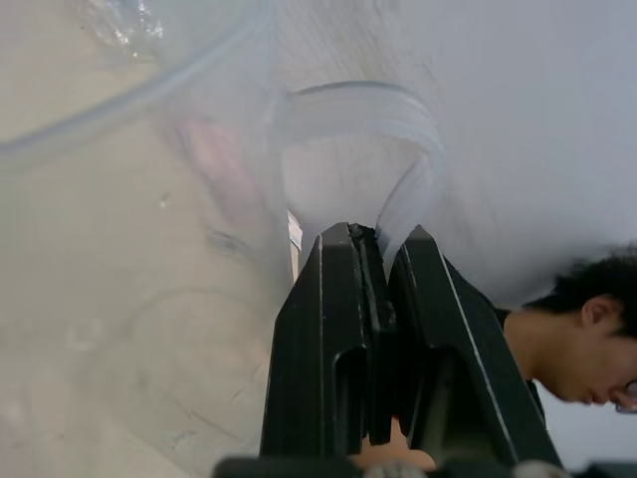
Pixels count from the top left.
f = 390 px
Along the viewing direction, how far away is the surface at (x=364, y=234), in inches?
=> 3.0in.
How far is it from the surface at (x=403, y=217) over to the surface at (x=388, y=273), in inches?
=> 0.4in.
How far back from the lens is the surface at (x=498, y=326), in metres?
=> 0.062m.
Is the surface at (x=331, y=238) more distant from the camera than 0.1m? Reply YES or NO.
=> NO.
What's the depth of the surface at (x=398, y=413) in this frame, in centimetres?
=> 6.6cm.
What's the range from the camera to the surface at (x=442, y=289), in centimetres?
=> 6.4cm.
